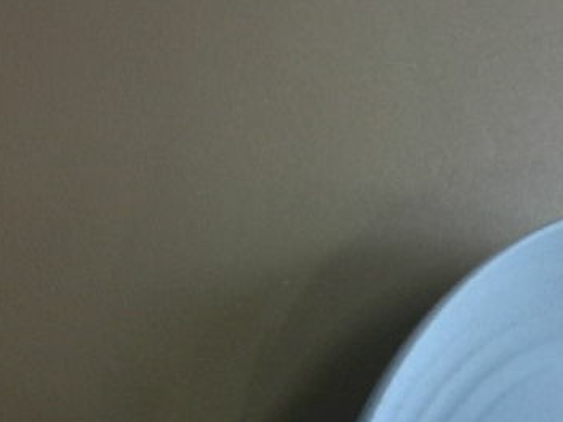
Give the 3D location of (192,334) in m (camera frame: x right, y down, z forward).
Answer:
(-0.023, 0.033, 0.196)

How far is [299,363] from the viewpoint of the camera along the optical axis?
20.6 centimetres

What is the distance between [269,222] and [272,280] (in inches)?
0.64

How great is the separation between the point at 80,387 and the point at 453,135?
137mm

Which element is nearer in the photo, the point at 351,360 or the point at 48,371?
the point at 48,371

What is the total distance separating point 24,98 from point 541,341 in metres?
0.16

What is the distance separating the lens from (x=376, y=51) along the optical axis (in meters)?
0.23

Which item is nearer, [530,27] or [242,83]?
[242,83]

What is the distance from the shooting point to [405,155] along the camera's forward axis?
0.759ft

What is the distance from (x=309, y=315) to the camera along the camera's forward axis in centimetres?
21.0

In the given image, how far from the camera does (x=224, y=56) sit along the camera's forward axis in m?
0.21

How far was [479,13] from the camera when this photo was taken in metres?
0.25

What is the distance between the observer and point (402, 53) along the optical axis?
0.777 feet

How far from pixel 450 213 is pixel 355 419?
0.07 meters

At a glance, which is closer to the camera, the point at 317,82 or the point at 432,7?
the point at 317,82

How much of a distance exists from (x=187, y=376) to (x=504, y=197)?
0.12 metres

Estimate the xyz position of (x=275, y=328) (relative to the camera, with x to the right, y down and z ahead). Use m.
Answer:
(-0.002, 0.033, 0.205)

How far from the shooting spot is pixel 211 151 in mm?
207

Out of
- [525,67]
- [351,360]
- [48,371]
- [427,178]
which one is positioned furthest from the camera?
[525,67]

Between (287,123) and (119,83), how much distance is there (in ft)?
0.16

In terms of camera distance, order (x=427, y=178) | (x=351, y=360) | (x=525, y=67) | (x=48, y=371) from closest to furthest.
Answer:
1. (x=48, y=371)
2. (x=351, y=360)
3. (x=427, y=178)
4. (x=525, y=67)

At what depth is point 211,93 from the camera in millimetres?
210

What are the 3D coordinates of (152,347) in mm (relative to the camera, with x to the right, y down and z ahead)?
(-33, 35, 191)
